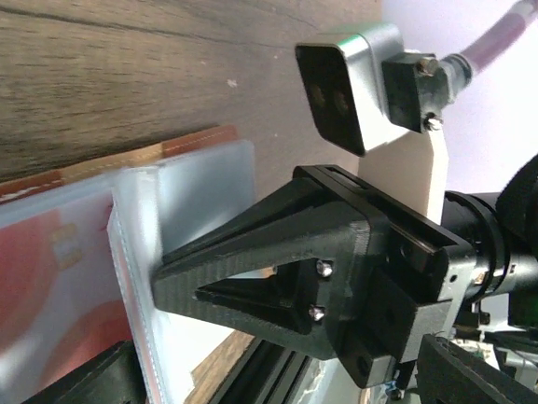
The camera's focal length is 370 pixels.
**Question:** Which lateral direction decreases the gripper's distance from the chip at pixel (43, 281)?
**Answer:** Left

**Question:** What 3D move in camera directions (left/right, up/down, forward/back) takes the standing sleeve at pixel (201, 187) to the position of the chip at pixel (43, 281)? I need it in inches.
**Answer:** 1.1 in left; 1.3 in down; 2.6 in back

